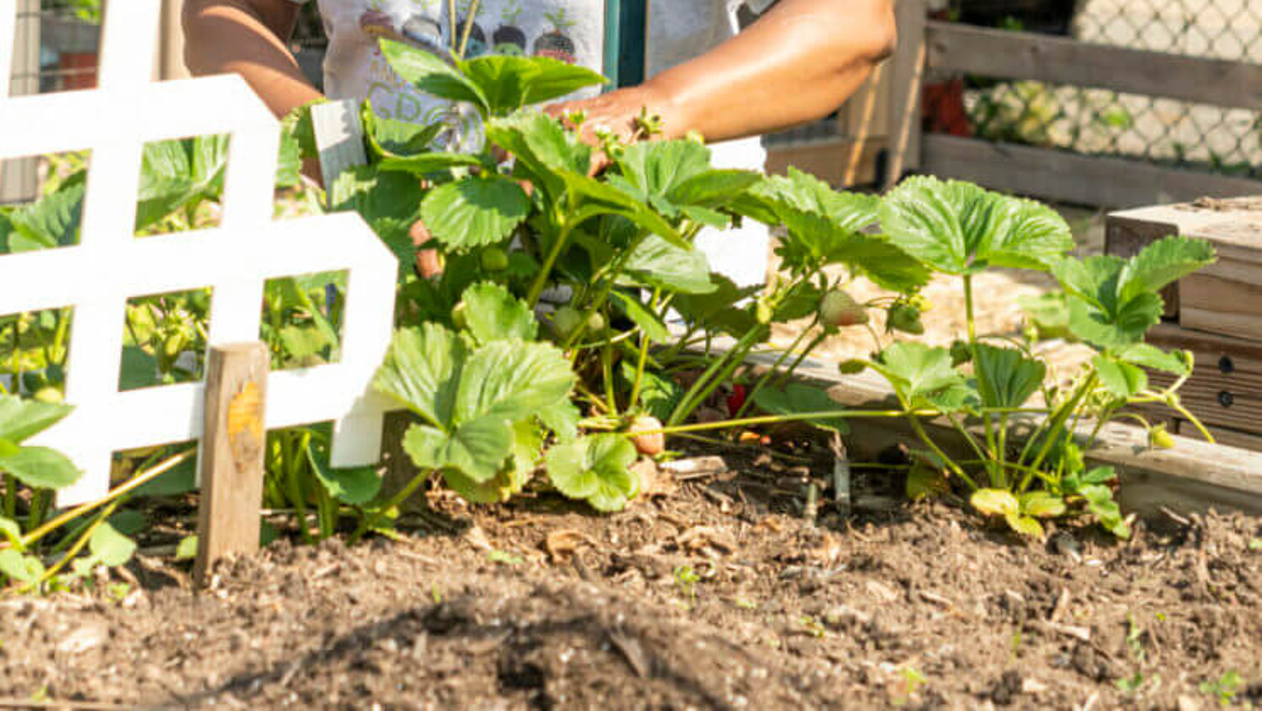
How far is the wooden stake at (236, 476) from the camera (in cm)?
314.7
